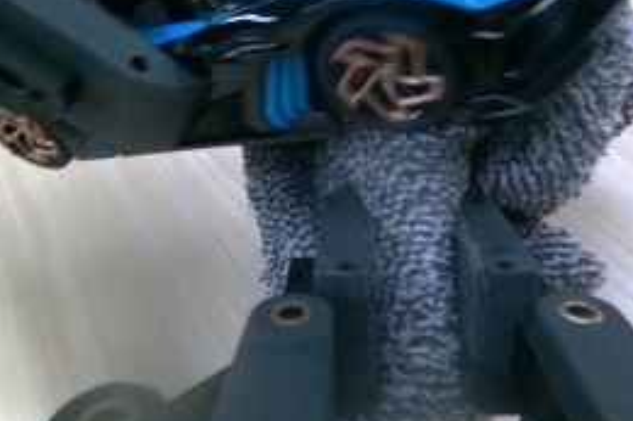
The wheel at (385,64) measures 2.1 cm across.
